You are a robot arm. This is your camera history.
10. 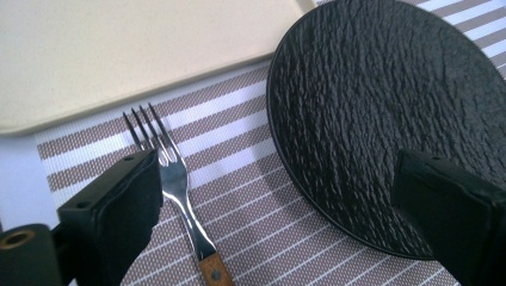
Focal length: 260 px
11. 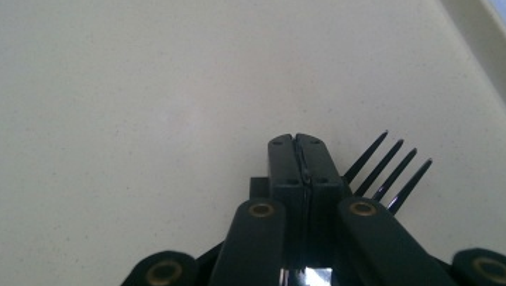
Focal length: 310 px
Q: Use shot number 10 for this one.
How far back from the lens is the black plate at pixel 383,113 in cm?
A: about 20.7 cm
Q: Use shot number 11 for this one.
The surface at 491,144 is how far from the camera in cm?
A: about 11.6 cm
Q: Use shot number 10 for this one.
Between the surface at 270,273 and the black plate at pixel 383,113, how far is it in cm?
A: about 14.8 cm
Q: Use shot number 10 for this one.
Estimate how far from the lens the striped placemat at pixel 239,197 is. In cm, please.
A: about 17.8 cm
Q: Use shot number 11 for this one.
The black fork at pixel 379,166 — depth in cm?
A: about 11.9 cm
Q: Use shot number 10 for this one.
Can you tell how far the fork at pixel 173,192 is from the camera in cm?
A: about 17.1 cm
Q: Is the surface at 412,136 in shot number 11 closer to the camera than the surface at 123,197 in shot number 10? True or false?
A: false
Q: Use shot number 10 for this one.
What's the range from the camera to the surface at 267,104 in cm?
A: about 17.8 cm
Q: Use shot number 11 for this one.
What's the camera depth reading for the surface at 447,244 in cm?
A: about 11.0 cm
